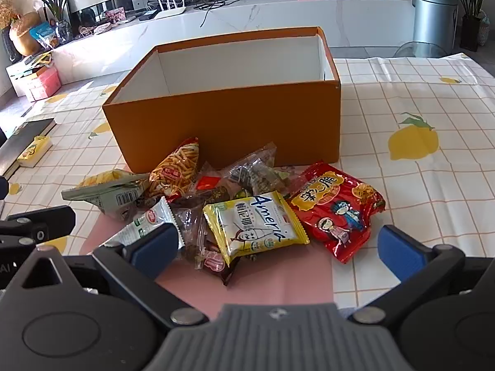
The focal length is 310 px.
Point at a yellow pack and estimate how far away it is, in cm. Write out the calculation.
Pixel: (253, 225)
Opposite edges: (214, 235), (294, 214)
Apparent span = sqrt((294 - 214)**2 + (235 - 214)**2) = 83 px
Actual span ~ 8.2 cm
Distance = focal length * actual span / apparent span = 310 * 8.2 / 83 = 30.6 cm
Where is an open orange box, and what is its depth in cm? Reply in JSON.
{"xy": [227, 118], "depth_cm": 35.1}
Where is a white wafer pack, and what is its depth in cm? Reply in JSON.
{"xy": [139, 225], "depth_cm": 29.2}
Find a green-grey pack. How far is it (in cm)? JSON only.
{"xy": [106, 191], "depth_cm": 29.5}
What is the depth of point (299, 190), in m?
0.342
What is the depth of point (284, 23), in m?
1.683
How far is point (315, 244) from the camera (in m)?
0.303
